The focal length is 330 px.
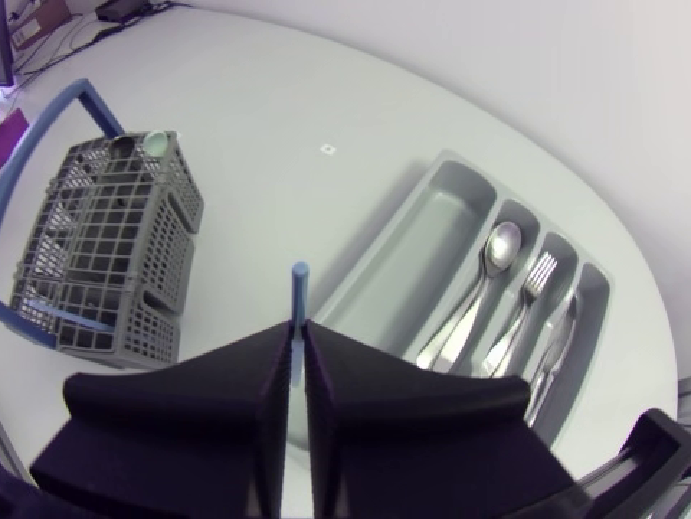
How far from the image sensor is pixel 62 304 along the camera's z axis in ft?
0.617

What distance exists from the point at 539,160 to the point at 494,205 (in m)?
0.224

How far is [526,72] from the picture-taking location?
0.400 meters

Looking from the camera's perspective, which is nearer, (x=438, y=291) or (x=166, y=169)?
(x=166, y=169)

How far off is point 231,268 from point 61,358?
0.824 feet

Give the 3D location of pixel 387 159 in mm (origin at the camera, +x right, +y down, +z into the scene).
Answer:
(59, -133, 423)

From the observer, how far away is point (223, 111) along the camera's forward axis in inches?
17.55

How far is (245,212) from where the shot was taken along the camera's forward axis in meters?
0.373

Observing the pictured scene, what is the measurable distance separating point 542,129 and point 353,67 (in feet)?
1.156

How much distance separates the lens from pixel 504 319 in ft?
1.045

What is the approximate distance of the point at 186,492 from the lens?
30 mm

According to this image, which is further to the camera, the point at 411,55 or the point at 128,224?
the point at 411,55

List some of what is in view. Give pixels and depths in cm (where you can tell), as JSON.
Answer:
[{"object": "organizer", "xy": [431, 245], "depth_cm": 37.1}, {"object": "spoon", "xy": [498, 253], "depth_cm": 35.2}, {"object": "fork", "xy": [539, 274], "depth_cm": 34.9}, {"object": "blue utensil", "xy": [300, 296]}]

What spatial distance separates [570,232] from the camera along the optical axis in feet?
1.321

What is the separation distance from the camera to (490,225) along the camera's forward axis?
32.5 cm

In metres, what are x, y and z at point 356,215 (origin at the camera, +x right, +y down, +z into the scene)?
(0.013, -0.051, 0.382)

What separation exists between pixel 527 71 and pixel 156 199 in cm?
53.8

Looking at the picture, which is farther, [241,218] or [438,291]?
[241,218]
